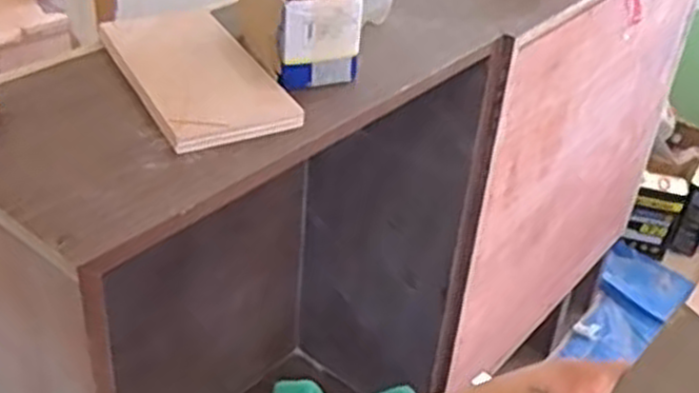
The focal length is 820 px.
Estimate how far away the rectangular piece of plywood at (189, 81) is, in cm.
90.4
